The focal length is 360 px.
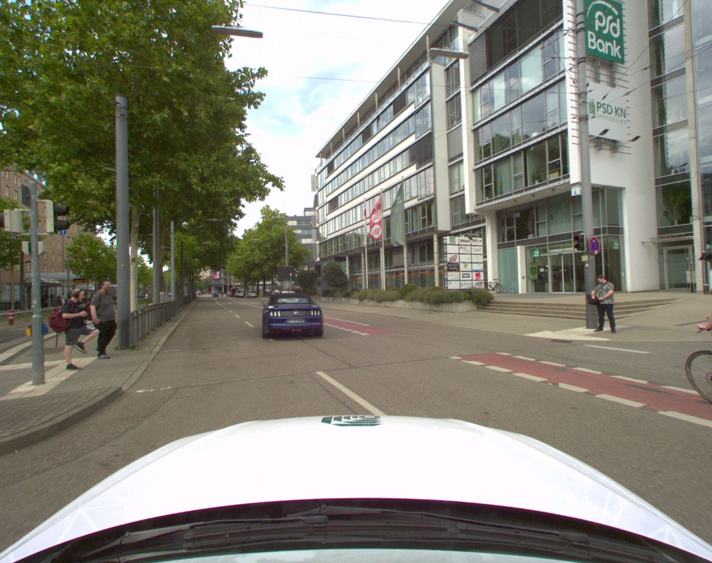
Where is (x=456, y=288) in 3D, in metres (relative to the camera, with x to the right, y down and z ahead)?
(5.63, 0.37, 20.46)

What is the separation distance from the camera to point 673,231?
22878 millimetres

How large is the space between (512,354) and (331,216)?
53.7 meters

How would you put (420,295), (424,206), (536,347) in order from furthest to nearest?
(424,206)
(420,295)
(536,347)

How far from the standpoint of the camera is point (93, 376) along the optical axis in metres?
6.63

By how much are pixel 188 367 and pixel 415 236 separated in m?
32.5

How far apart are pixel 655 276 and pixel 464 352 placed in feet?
72.4

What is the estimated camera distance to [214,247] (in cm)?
5466

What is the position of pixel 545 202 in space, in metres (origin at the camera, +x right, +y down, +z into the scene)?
(13.40, -5.54, 25.98)

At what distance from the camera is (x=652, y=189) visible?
921 inches

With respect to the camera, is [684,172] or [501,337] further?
[684,172]

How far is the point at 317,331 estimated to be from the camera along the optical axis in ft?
34.1

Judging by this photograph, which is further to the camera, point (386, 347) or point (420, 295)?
point (420, 295)

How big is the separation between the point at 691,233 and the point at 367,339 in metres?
22.6

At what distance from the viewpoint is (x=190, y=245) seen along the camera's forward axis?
47.3 meters

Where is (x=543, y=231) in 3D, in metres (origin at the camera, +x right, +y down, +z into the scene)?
(13.36, -3.52, 26.18)

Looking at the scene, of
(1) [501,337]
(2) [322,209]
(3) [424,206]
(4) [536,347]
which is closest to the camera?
(4) [536,347]

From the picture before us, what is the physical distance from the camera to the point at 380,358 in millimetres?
7650

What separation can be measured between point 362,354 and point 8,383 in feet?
22.1

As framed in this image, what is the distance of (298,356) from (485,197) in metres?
24.5

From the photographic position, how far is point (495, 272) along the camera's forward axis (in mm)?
29550

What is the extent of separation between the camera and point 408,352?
8.32 meters
